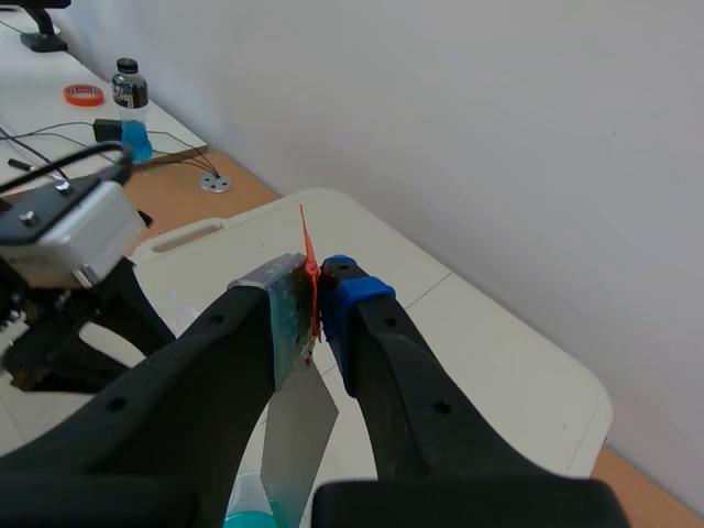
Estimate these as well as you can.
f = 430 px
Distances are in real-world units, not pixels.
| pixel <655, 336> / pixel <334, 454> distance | 51 cm |
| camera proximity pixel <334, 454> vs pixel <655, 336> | pixel <334, 454> |
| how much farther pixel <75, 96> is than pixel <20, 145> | 19 cm |
